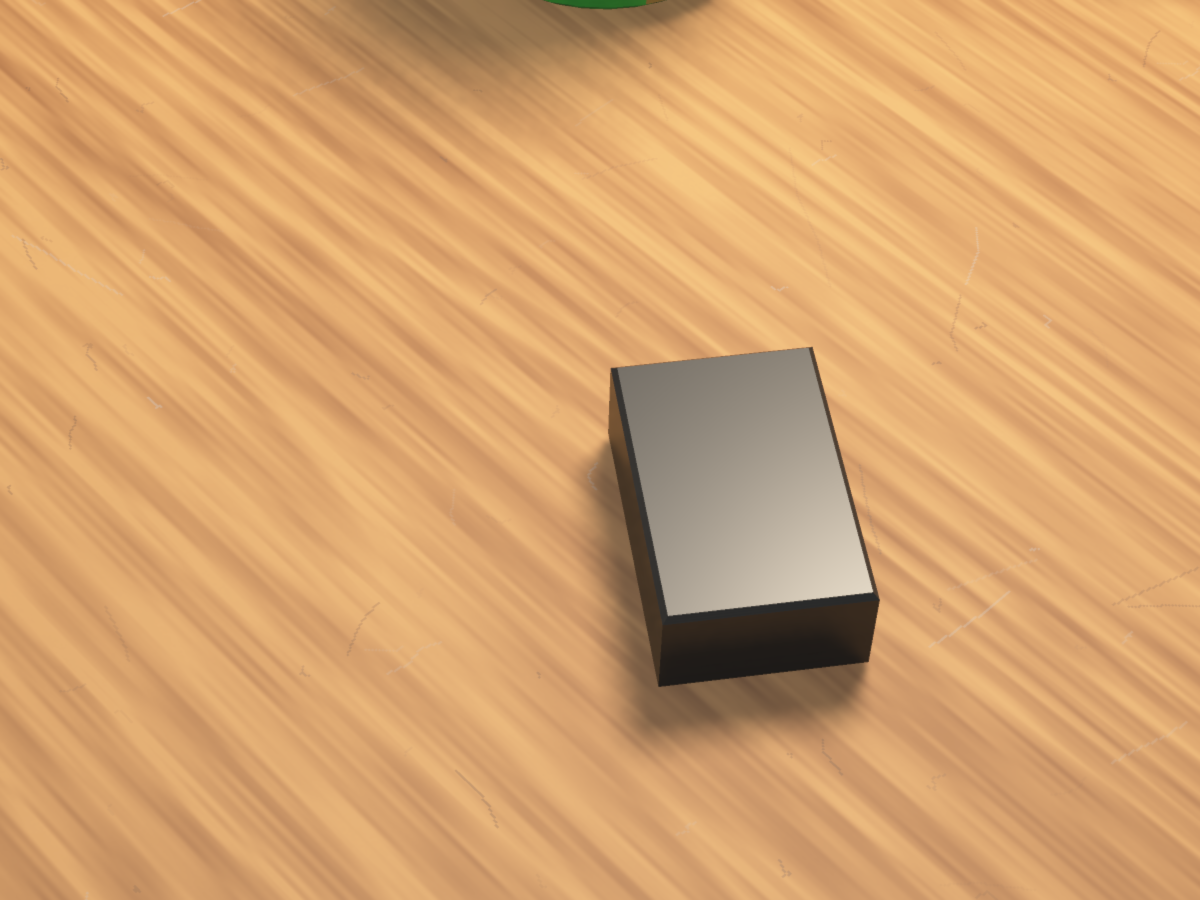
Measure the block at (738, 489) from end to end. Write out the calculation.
Real size ≈ 6.2 cm
Endpoints: (712, 357), (774, 672)
Apparent size = √((774 − 712)² + (672 − 357)²) = 321 px
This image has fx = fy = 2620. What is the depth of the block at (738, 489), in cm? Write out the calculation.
Distance from the camera = focal length × real size ÷ apparent size = 2620 × 6.2 ÷ 321 = 50.6 cm
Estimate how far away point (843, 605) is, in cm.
45.8
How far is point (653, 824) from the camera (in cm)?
45.4
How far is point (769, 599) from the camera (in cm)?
45.7
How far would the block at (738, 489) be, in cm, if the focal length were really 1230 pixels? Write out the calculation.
Distance from the camera = focal length × real size ÷ apparent size = 1230 × 6.2 ÷ 321 = 23.8 cm
